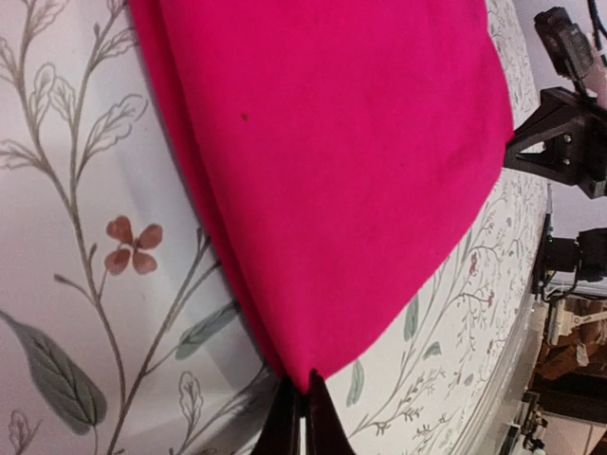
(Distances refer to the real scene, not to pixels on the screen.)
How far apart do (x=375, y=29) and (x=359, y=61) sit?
2.0cm

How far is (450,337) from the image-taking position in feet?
0.605

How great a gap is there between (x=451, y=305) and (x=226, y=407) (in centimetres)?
15.1

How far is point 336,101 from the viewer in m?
0.098

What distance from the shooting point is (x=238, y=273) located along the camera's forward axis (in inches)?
3.20

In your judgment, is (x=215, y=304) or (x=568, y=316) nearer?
(x=215, y=304)

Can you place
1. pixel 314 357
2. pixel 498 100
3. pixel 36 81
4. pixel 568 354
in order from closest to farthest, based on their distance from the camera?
pixel 36 81 → pixel 314 357 → pixel 498 100 → pixel 568 354

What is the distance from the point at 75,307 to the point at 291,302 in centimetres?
5.7

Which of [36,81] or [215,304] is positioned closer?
[36,81]

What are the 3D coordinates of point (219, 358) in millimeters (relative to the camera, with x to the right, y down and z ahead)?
(-21, 36, 79)

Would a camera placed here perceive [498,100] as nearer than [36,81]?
No

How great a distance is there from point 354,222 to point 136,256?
69 millimetres

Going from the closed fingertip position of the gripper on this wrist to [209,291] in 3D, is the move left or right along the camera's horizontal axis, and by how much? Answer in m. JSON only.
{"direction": "left", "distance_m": 0.023}

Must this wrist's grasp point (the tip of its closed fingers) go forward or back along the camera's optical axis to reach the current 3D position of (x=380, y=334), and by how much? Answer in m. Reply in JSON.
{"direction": "forward", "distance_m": 0.031}

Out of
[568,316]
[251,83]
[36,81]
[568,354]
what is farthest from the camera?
[568,354]

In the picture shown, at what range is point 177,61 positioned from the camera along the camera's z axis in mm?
64

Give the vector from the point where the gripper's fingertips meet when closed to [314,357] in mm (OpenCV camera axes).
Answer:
(4, -9, 4)

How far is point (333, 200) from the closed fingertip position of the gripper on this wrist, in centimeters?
6.0

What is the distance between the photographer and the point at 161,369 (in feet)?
0.223

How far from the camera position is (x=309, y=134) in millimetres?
92

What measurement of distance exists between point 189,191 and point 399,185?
83mm

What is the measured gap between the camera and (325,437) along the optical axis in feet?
0.198

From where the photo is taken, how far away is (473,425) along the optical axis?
27.6cm

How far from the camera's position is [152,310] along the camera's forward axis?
67 millimetres

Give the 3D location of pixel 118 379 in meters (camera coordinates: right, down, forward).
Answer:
(-0.042, 0.036, 0.061)

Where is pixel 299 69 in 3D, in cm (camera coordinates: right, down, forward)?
(0.0, -4.5, 8.7)

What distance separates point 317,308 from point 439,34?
0.156 meters
